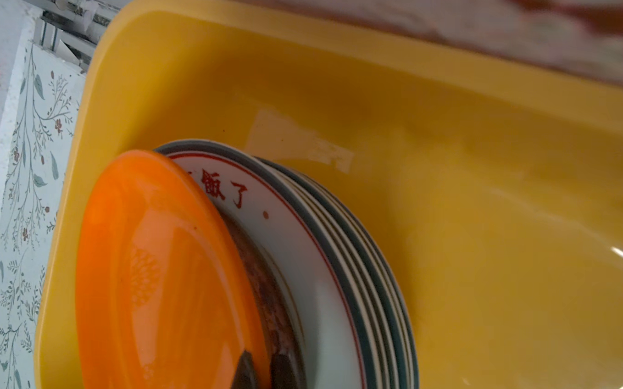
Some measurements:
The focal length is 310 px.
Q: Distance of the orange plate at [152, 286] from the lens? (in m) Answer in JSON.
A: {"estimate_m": 0.134}
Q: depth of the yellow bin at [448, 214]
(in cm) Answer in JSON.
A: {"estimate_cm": 14.1}
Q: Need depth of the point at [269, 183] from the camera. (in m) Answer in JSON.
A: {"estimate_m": 0.113}
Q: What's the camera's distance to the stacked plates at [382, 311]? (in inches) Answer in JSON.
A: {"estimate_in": 4.5}
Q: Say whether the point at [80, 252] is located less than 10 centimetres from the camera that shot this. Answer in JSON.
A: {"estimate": false}
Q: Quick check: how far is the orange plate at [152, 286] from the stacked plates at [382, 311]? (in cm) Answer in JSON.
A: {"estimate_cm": 10.0}
